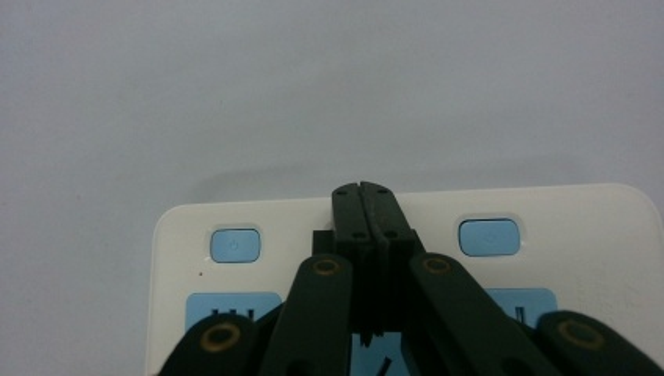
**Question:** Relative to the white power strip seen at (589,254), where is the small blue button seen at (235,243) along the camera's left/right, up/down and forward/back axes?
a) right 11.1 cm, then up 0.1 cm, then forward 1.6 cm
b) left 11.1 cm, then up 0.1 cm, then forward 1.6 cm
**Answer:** b

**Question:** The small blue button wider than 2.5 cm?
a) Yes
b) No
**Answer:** b

